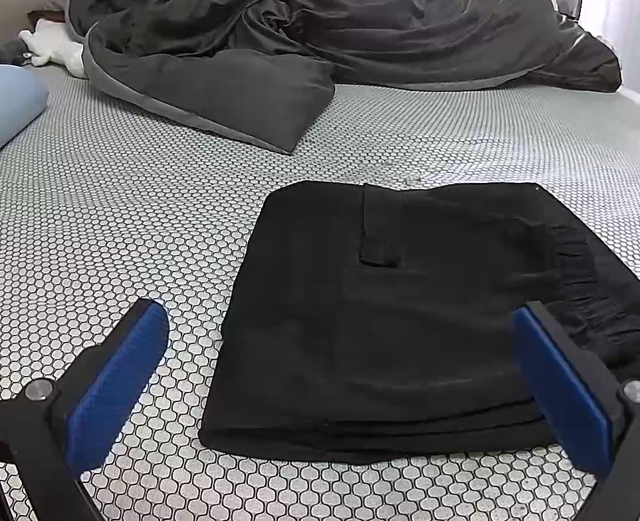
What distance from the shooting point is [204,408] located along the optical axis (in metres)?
0.227

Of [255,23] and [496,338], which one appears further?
[255,23]

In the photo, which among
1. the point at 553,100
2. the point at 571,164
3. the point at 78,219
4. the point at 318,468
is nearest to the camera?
the point at 318,468

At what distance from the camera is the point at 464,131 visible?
25.97 inches

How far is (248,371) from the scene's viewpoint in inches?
9.80

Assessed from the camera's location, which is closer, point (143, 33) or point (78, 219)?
point (78, 219)

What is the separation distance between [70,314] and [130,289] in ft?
0.183

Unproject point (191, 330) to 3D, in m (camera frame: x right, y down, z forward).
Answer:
(-0.091, 0.052, 0.281)

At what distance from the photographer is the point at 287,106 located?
1.959 feet

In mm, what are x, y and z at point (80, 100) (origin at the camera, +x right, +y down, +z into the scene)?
(-514, -314, 714)

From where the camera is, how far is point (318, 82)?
2.197 feet

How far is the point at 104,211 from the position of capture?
39.8 centimetres

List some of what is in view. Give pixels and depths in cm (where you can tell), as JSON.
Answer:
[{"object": "bed", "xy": [97, 233], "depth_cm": 36.6}, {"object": "rumpled dark grey duvet", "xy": [322, 40], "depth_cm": 82.4}, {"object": "black pants", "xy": [416, 319]}, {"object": "white plush toy", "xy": [50, 47], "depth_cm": 93.9}]

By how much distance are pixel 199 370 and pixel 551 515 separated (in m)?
0.232

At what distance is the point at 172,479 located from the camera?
0.190 m

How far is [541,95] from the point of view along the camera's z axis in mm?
889

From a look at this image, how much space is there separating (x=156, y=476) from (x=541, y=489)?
0.696 ft

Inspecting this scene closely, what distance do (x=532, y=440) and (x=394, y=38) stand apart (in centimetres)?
87.3
